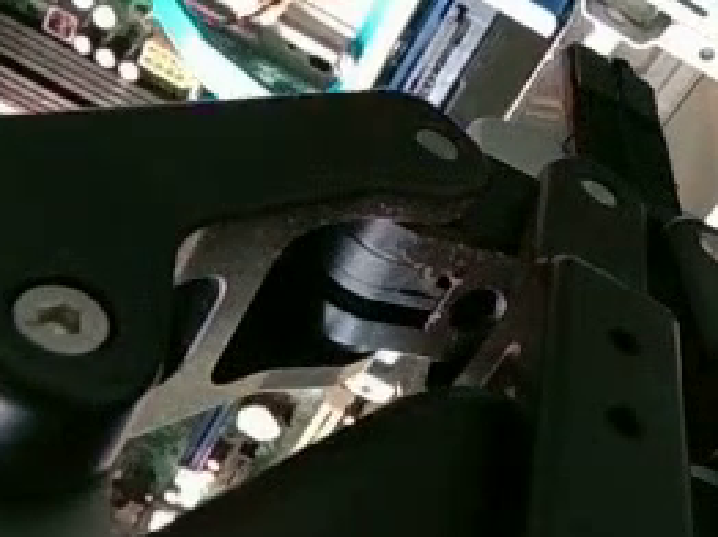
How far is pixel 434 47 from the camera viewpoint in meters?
0.227

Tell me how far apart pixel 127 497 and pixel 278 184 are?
1.506 feet

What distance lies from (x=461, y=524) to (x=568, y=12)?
0.154 m

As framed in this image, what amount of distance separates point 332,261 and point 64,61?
12.57 inches

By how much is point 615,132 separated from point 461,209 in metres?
0.047

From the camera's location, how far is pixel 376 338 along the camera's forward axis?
11.5 cm

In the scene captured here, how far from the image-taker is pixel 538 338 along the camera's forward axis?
9.0 cm

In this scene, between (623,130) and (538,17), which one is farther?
(538,17)

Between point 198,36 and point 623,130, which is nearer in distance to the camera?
point 623,130

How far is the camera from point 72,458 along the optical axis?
0.076 meters

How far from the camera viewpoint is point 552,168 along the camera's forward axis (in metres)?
0.123

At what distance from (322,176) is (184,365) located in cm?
2.1

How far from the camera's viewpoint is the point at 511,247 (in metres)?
0.116

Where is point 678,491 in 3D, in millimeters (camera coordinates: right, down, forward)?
(23, 16, 78)

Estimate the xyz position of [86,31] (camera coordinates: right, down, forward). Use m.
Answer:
(-0.096, -0.085, 0.399)

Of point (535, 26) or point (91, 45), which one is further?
point (91, 45)

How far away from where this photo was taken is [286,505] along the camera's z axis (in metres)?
0.074

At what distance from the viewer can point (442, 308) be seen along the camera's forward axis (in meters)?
0.115

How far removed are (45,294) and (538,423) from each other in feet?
0.117

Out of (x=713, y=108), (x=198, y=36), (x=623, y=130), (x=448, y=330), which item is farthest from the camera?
(x=713, y=108)

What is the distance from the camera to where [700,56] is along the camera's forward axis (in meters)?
0.206

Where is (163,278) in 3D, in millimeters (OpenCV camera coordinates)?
(-14, 1, 84)

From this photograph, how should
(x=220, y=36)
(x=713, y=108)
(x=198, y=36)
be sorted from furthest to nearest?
(x=220, y=36), (x=713, y=108), (x=198, y=36)
